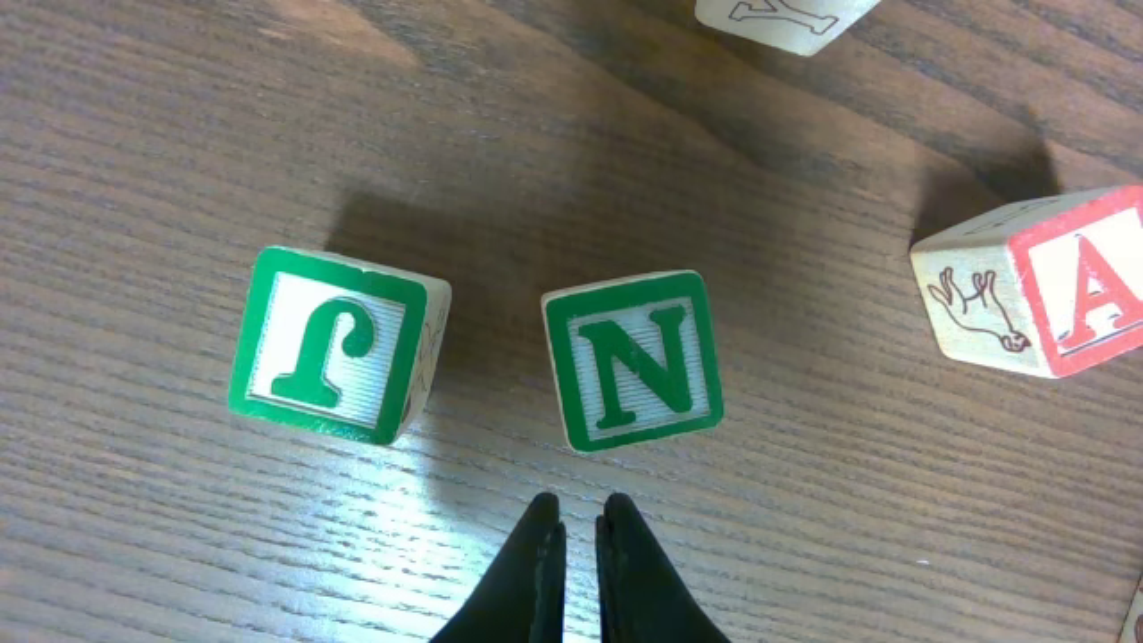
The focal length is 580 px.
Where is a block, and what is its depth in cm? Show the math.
Position in the image: (347, 315)
Opposite edges: (318, 432), (358, 261)
Size in pixels = √((358 − 318)² + (432 − 261)²) = 176 px
Physical size ≈ 3.0 cm
Depth = focal length × physical size ÷ size in pixels = 580 × 3.0 ÷ 176 = 9.9 cm
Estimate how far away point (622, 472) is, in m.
0.137
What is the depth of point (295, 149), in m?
0.127
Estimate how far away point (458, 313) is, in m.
0.131
